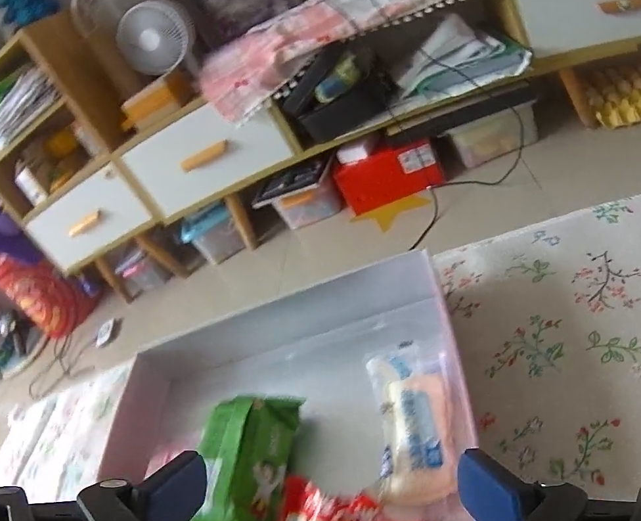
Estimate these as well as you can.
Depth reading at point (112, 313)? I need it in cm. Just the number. 138.1
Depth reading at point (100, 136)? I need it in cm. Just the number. 104.0
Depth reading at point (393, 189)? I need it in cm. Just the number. 108.2
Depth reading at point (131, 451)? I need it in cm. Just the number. 32.7
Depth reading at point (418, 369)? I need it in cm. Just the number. 28.9
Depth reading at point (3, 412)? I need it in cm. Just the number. 135.3
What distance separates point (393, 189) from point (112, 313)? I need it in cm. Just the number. 89.5
